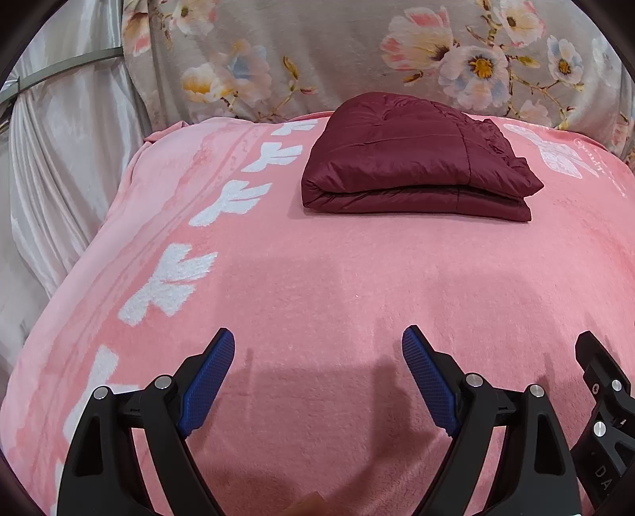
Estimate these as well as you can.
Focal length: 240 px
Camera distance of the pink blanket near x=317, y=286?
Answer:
6.9 inches
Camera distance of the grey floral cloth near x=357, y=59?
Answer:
15.8 inches
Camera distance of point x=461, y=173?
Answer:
7.1 inches
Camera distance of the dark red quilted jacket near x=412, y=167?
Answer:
7.5 inches
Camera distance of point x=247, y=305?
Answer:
6.9 inches
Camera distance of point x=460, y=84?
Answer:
15.8 inches
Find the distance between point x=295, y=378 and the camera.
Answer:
5.1 inches
